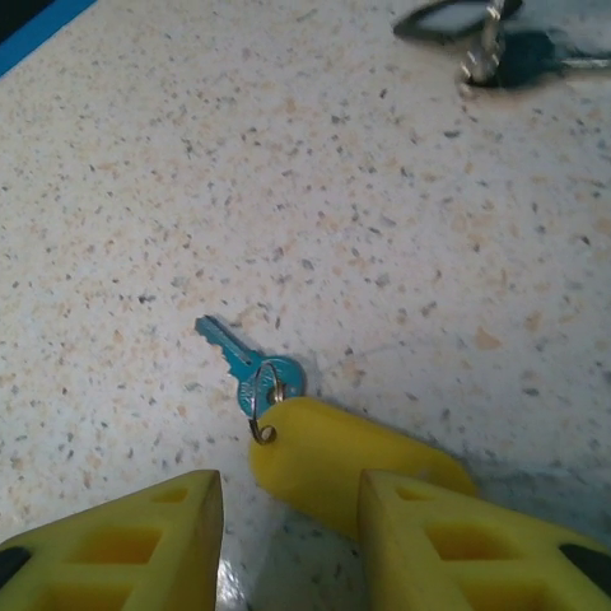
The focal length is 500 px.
Viewing this image upside down (turned, not mirrored), which side of the dark key seen at [530, 57] is the yellow-headed key seen at [339, 462] on, left or right?

right

If we want the yellow-headed key seen at [339, 462] and the dark key seen at [530, 57] less likely to touch, which way should the dark key seen at [530, 57] be nudged sideways in the picture, right or left?

right

